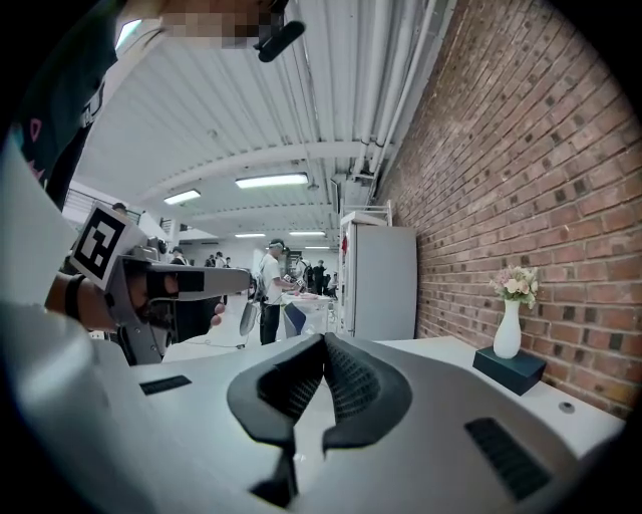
Question: Which is closer to where the photo was taken from, pixel (329, 176) or pixel (386, 176)?
Answer: pixel (386, 176)

Question: How far is pixel (382, 317) from where the picture was taken? Give it in centimetres. Leave out the unit.
Answer: 110

Question: how far pixel (329, 176) from pixel (354, 292)
Give it in centimetres. Leave out the unit.
Answer: 244

